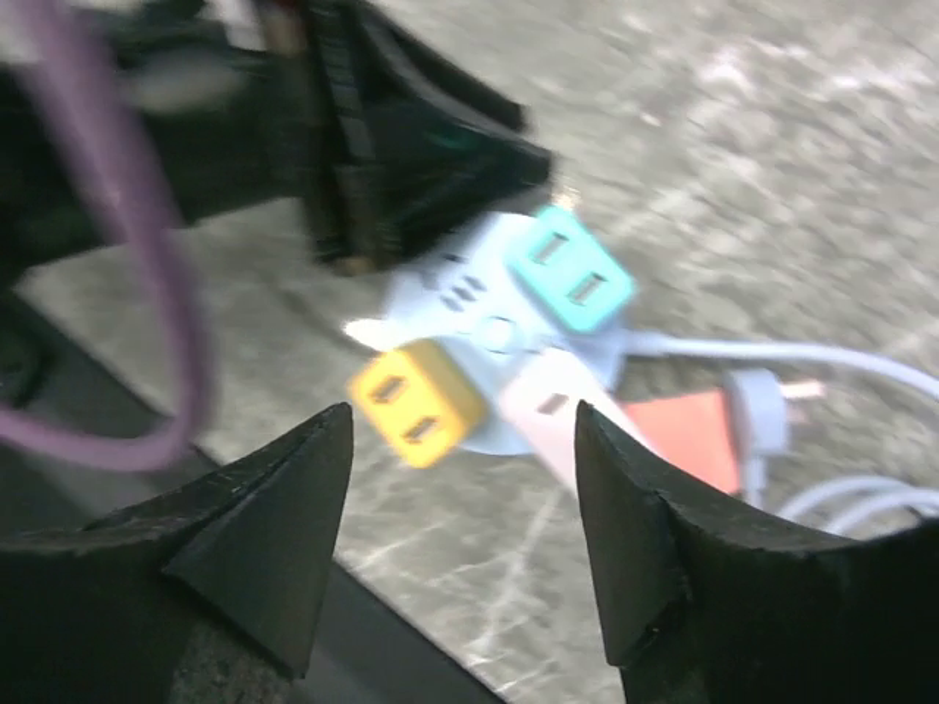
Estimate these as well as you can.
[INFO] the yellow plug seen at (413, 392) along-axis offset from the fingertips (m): 0.034
